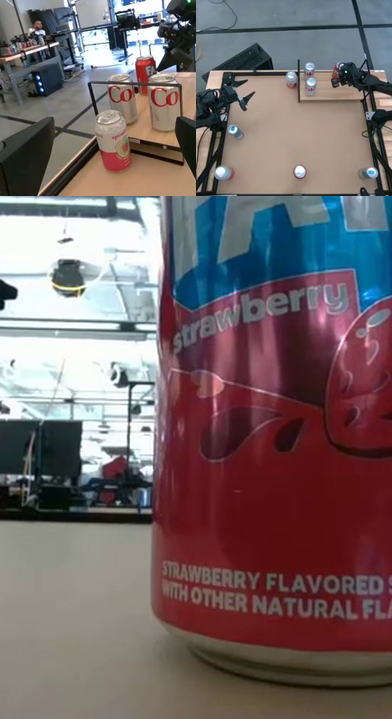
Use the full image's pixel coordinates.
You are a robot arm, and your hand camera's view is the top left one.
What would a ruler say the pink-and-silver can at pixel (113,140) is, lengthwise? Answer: 5.1 inches
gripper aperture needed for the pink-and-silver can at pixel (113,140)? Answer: 2.5 inches
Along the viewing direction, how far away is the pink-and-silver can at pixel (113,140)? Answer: 14.4 inches
